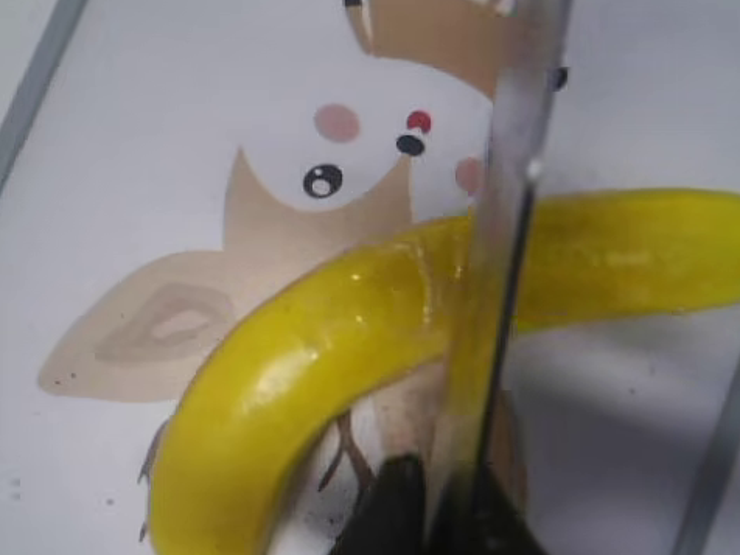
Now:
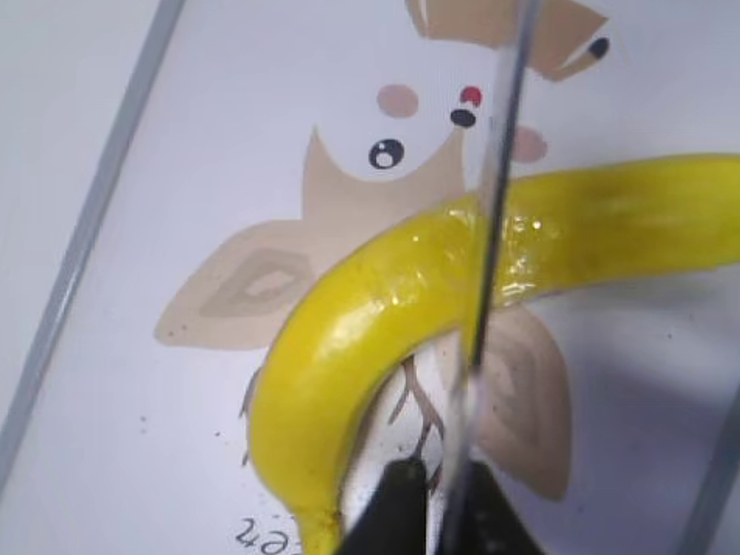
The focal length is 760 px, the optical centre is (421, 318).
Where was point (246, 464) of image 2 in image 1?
[144, 538]
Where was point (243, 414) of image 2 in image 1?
[143, 478]
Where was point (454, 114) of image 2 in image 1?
[401, 140]
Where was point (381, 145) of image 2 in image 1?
[317, 171]
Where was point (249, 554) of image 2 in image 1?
out of view
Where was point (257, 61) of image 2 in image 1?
[174, 70]
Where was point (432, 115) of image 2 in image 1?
[376, 141]
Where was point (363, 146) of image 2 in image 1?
[296, 171]
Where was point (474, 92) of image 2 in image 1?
[423, 117]
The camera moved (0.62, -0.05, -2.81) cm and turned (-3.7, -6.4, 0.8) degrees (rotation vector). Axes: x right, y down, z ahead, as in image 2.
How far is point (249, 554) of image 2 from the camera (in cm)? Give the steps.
Match in image 1: out of view, so can't triangulate
Estimated depth ≈ 24.6 cm
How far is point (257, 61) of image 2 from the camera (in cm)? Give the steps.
Match in image 1: (174, 70)
Lens distortion: small
Corrected for the turn = (174, 70) rotated by (3.7, 6.4, -0.8) degrees = (257, 26)
Parallax in y = 26 − 61 = -35 px
Pixels from centre = 26 − 318 = -292 px
Depth = (focal length × move down − pixels from centre × move ahead) / parallax = (760 × (-0.05) − (-292) × (-2.81)) / (-35) = (-38 − 820.52) / (-35) = -858.52 / (-35) = 24.5 cm
